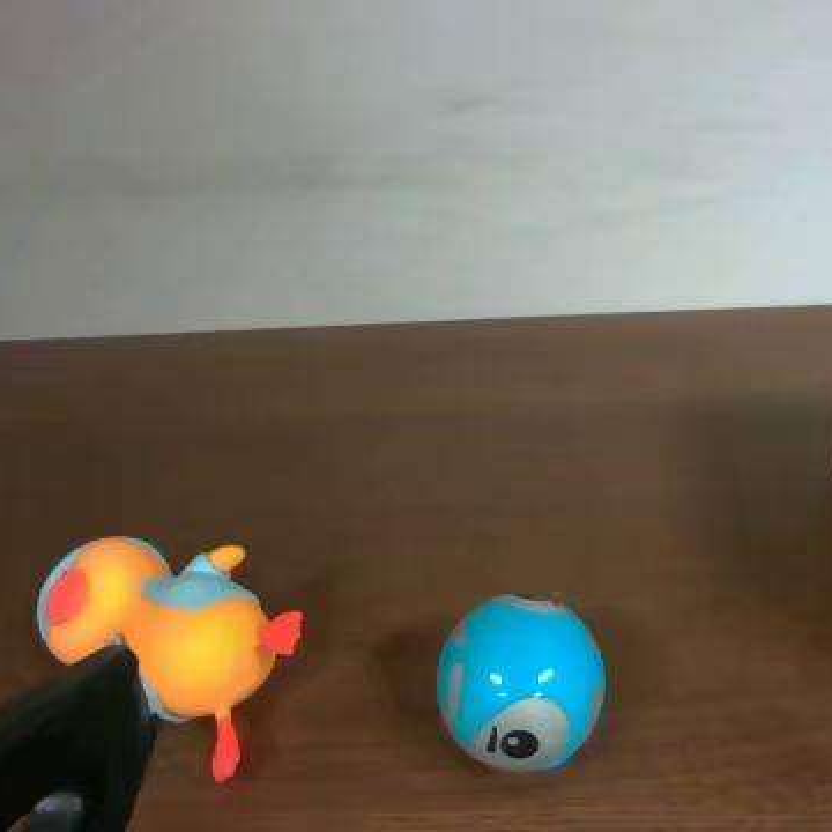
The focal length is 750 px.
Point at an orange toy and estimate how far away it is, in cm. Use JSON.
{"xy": [190, 622], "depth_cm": 27.3}
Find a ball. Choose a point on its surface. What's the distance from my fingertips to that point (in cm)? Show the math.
Where the fingertips would meet: pixel (506, 683), depth ~ 9.5 cm
Ball: pixel (523, 657), depth ~ 24.4 cm
Forward = object depth - fingertip depth = 24.4 - 9.5 = 14.9 cm
Right of the fingertips ~ 0.4 cm
Down from the fingertips ~ 4.4 cm
Distance = sqrt(forward**2 + right**2 + down**2) = sqrt(14.9**2 + 0.4**2 + 4.4**2) = 15.5 cm
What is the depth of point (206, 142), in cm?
55.1
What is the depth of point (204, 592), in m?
0.283
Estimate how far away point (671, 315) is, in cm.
61.7
